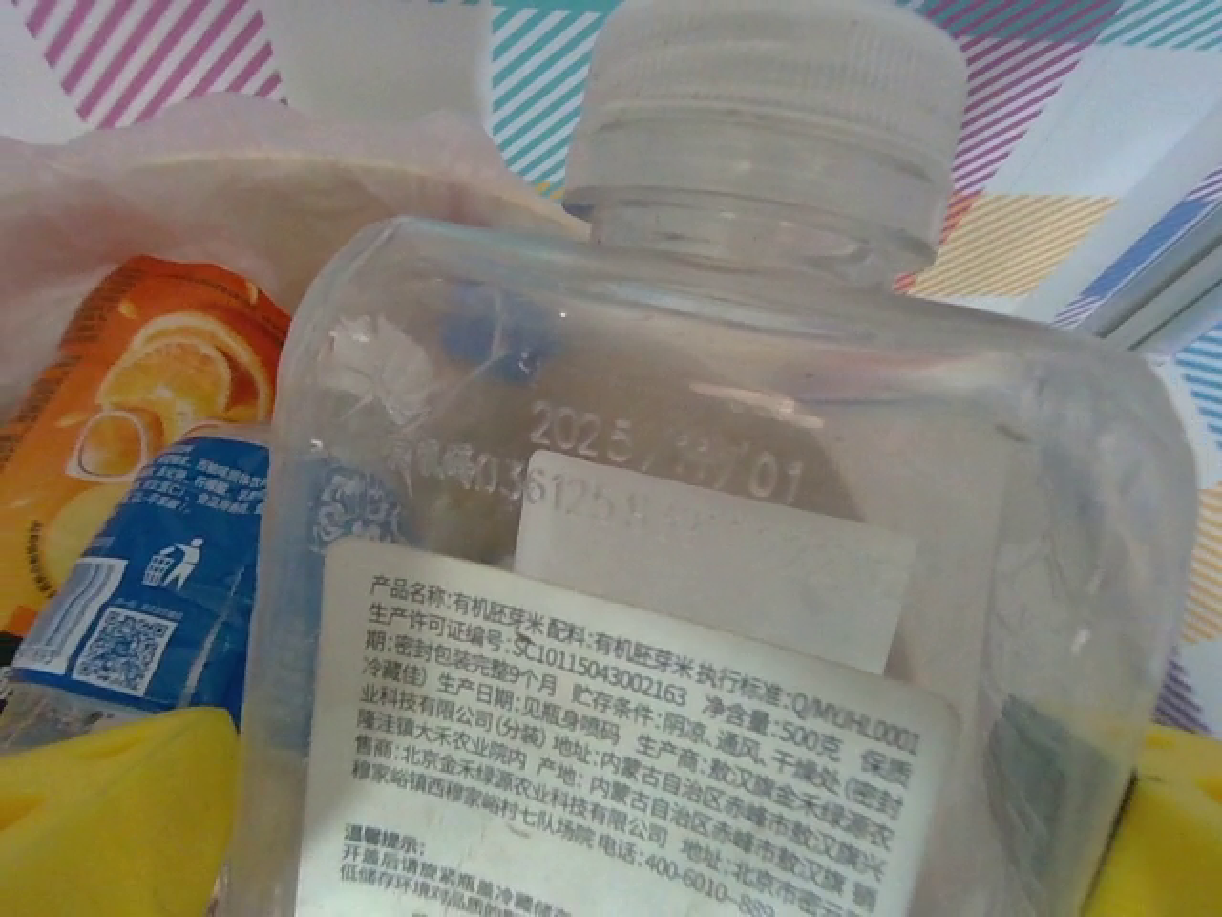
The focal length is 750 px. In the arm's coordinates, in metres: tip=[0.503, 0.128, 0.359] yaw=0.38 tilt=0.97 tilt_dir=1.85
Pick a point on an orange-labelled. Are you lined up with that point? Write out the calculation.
Orange-labelled: at (172, 384)
Where the gripper would land if it went straight down: (614, 744)
Error right in the picture ≈ -0.093 m
Error up in the picture ≈ 0.085 m
Picture right, in the arm's axes = (cos(yaw), sin(yaw)) = (cos(0.38), sin(0.38)) = (0.929, 0.371)
Picture up, in the arm's axes = (-sin(yaw), cos(yaw)) = (-0.371, 0.929)
Move = error right × picture right + error up × picture up = -0.093 × (0.929, 0.371) + 0.085 × (-0.371, 0.929) = (-0.118, 0.044) m
New position = tip + move = (0.503, 0.128) + (-0.118, 0.044) = (0.385, 0.172) m
Length of the move = √((-0.118)² + 0.044²) = 0.126 m
Lined up (within 0.02 m)? 0.126 ≥ 0.02, so no
